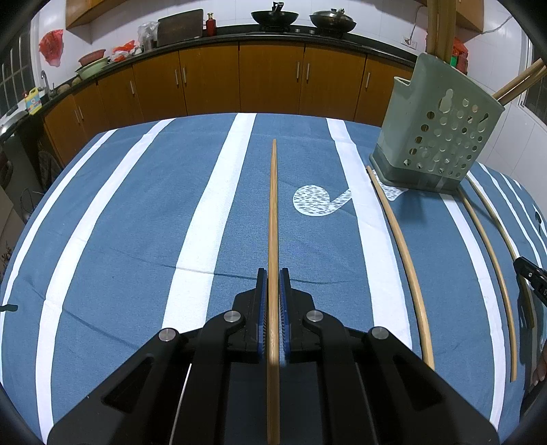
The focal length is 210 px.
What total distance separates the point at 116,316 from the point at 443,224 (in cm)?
30.0

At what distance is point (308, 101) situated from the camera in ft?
3.868

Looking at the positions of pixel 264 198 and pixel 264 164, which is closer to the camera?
pixel 264 198

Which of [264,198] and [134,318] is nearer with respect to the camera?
[134,318]

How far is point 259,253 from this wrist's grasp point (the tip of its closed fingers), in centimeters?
2.1

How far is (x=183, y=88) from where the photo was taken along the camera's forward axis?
1.085 m

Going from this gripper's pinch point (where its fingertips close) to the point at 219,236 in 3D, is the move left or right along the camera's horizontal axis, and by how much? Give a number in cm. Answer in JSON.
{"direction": "left", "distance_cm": 3.9}

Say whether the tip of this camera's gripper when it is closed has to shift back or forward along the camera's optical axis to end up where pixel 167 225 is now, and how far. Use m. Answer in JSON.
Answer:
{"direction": "forward", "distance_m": 0.024}

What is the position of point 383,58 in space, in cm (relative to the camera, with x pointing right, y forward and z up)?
(68.0, 86.7, 101.0)

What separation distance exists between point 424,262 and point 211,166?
0.716ft

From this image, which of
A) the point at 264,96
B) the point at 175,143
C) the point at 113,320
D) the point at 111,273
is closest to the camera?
the point at 113,320

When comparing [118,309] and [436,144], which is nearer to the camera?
[118,309]

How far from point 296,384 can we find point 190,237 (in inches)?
4.84

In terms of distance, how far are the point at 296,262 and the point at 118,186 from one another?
0.658ft

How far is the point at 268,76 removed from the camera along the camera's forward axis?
105.6 centimetres

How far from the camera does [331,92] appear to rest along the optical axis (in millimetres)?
1114

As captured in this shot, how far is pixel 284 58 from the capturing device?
95.8 cm

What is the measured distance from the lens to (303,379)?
0.092 metres

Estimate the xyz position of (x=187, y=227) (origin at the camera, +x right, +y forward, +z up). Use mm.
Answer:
(-66, 154, -4)

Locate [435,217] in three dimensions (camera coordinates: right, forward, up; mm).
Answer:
(171, 174, 5)

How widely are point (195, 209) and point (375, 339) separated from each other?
0.155m

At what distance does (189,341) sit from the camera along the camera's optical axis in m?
0.067

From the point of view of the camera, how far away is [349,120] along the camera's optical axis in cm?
125.7

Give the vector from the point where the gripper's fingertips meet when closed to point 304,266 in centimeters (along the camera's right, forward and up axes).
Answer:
(2.2, 0.8, 0.5)

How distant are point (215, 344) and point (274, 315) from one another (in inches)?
2.00

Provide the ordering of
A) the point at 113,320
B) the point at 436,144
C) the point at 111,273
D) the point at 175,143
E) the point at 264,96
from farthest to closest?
1. the point at 264,96
2. the point at 175,143
3. the point at 436,144
4. the point at 111,273
5. the point at 113,320

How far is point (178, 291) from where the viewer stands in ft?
0.402
